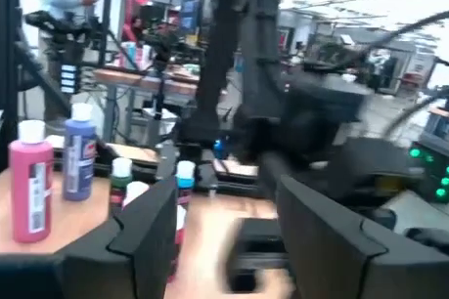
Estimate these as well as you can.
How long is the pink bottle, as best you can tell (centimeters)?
16.4
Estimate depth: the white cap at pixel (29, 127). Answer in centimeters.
39.4
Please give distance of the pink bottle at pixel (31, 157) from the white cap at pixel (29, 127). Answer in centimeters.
3.8
